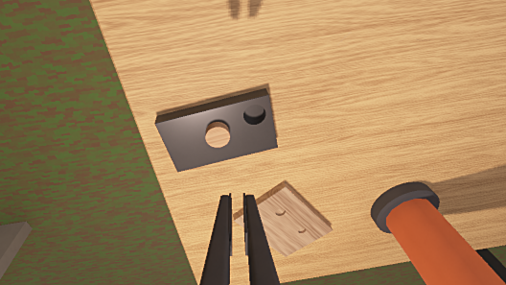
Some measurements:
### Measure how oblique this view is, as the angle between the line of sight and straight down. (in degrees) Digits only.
36

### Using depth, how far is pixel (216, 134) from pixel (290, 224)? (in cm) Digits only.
19

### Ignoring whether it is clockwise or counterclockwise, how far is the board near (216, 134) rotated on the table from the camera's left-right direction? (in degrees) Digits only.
11

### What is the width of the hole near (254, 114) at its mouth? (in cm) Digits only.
2

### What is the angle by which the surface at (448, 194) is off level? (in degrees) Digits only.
0

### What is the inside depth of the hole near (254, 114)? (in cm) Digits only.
1

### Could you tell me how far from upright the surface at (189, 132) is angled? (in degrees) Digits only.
90

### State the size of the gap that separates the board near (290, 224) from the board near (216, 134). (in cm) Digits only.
7

